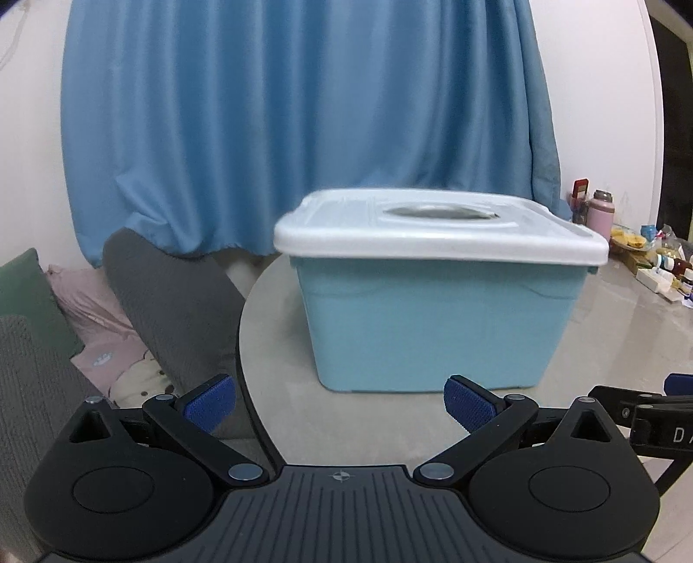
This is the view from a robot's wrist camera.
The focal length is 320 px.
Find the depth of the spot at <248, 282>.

1.062 m or so.

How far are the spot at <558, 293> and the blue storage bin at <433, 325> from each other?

About 0.127 m, straight-line.

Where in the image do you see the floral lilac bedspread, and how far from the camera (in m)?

I can't tell, because I don't see any floral lilac bedspread.

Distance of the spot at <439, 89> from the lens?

Close to 0.687 m.

